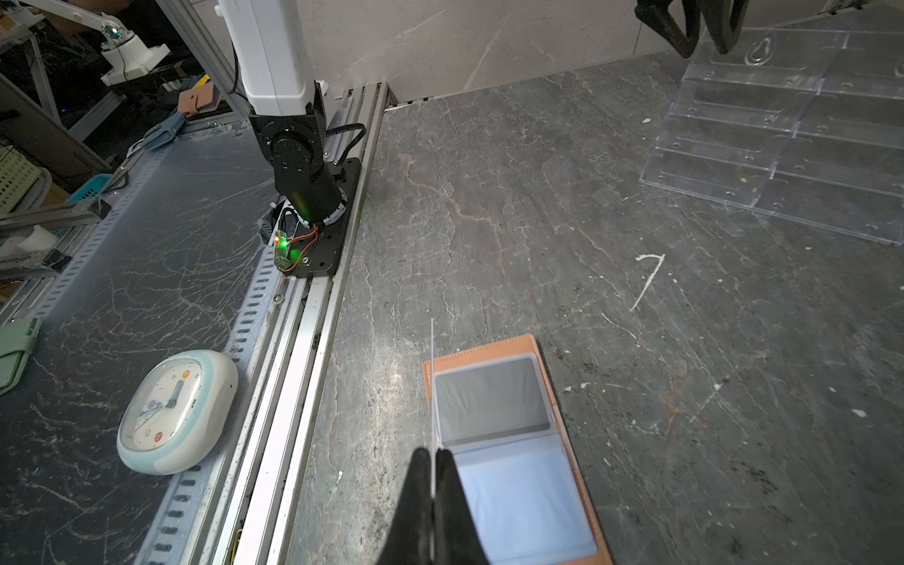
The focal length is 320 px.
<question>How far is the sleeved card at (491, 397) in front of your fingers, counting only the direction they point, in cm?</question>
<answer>~13.1 cm</answer>
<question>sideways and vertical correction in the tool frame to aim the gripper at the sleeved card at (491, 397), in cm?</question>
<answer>5.0 cm right, 11.0 cm down</answer>
